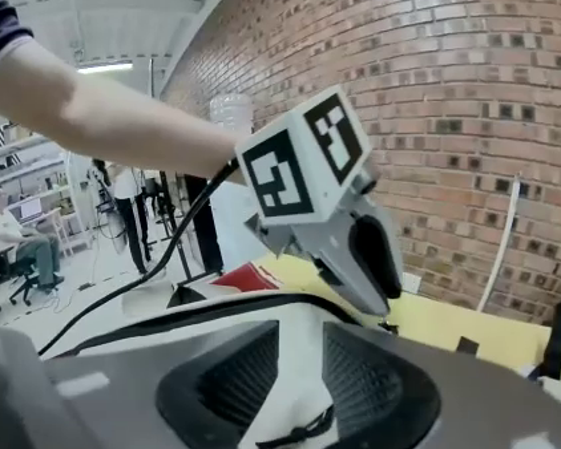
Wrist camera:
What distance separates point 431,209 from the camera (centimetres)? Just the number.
63.0
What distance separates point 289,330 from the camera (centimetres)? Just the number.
18.0
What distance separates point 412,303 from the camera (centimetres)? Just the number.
25.6
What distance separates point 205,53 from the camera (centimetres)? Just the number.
159.1
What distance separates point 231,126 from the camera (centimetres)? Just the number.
102.2
